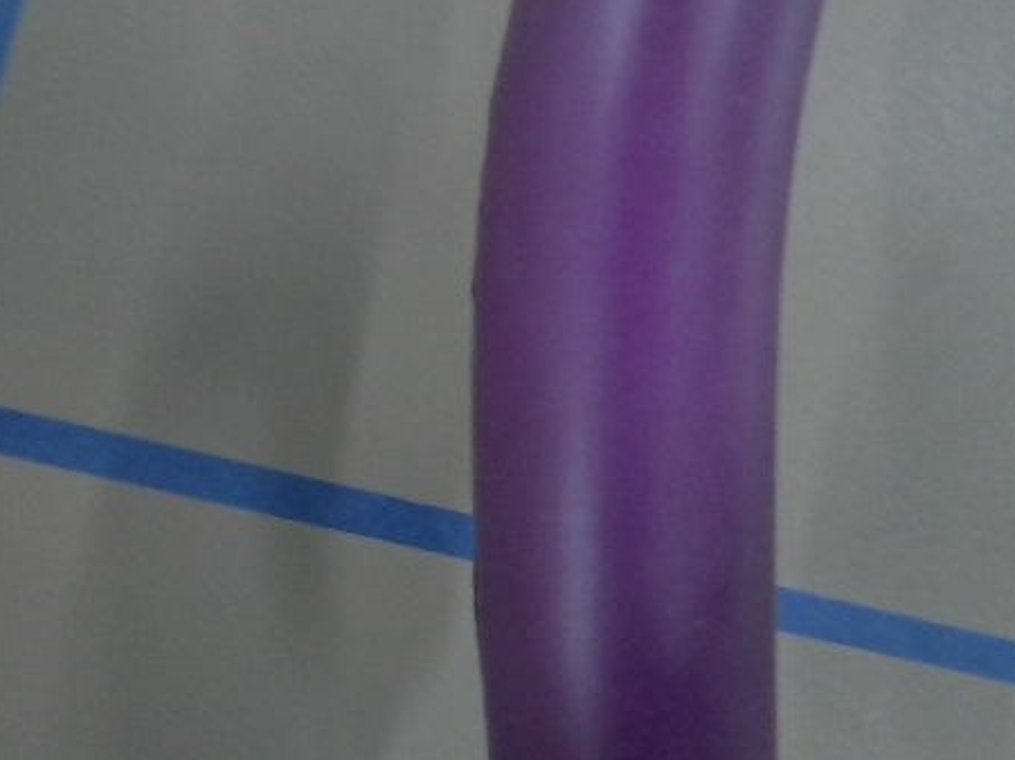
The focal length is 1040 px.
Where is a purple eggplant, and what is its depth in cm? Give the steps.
Location: (644, 322)
Edges: (473, 281), (776, 304)
Span in pixels = sqrt((776 - 473)^2 + (304 - 281)^2) = 304 px
True span: about 3.1 cm
Depth = focal length * true span / span in pixels = 1040 * 3.1 / 304 = 10.6 cm
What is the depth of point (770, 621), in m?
0.113
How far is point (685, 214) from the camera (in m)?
0.098
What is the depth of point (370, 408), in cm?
23.0
